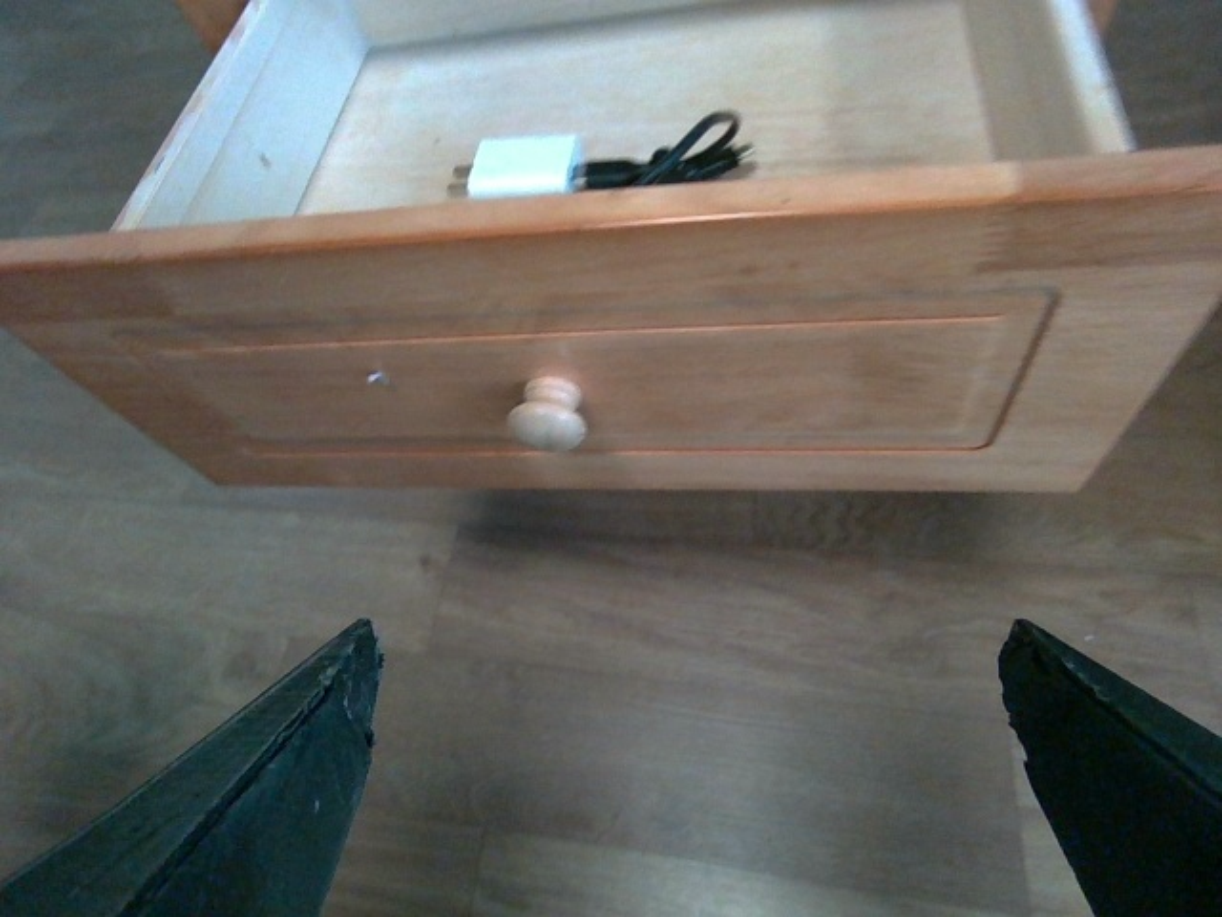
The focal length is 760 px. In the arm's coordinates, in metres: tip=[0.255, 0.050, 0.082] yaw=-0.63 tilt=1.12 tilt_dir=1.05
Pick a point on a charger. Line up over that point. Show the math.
Charger: pixel (524, 165)
Spot straight below the gripper: (773, 896)
Gap right in the image ≈ -0.074 m
Gap up in the image ≈ 0.269 m
Image right, in the arm's axes = (cos(yaw), sin(yaw)) = (cos(-0.63), sin(-0.63)) = (0.808, -0.589)
Image up, in the arm's axes = (-sin(yaw), cos(yaw)) = (0.589, 0.808)
Move = gap right × image right + gap up × image up = -0.074 × (0.808, -0.589) + 0.269 × (0.589, 0.808) = (0.099, 0.261) m
New position = tip + move = (0.255, 0.050) + (0.099, 0.261) = (0.354, 0.311) m
Length of the move = √(0.099² + 0.261²) = 0.279 m
Lined up before the move (within 0.02 m)? 0.279 ≥ 0.02, so no
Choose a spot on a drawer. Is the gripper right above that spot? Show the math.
Drawer: pixel (766, 384)
Spot straight below the gripper: (773, 896)
Gap right in the image ≈ 0.021 m
Gap up in the image ≈ 0.118 m
Image right, in the arm's axes = (cos(yaw), sin(yaw)) = (cos(-0.63), sin(-0.63)) = (0.808, -0.589)
Image up, in the arm's axes = (-sin(yaw), cos(yaw)) = (0.589, 0.808)
Move = gap right × image right + gap up × image up = 0.021 × (0.808, -0.589) + 0.118 × (0.589, 0.808) = (0.086, 0.083) m
New position = tip + move = (0.255, 0.050) + (0.086, 0.083) = (0.341, 0.133) m
Length of the move = √(0.086² + 0.083²) = 0.120 m
Lined up (within 0.02 m)? 0.120 ≥ 0.02, so no
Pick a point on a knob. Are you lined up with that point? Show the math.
Knob: pixel (547, 417)
Spot straight below the gripper: (773, 896)
Gap right in the image ≈ -0.049 m
Gap up in the image ≈ 0.110 m
Image right, in the arm's axes = (cos(yaw), sin(yaw)) = (cos(-0.63), sin(-0.63)) = (0.808, -0.589)
Image up, in the arm's axes = (-sin(yaw), cos(yaw)) = (0.589, 0.808)
Move = gap right × image right + gap up × image up = -0.049 × (0.808, -0.589) + 0.110 × (0.589, 0.808) = (0.025, 0.118) m
New position = tip + move = (0.255, 0.050) + (0.025, 0.118) = (0.280, 0.168) m
Length of the move = √(0.025² + 0.118²) = 0.121 m
Lined up (within 0.02 m)? 0.121 ≥ 0.02, so no
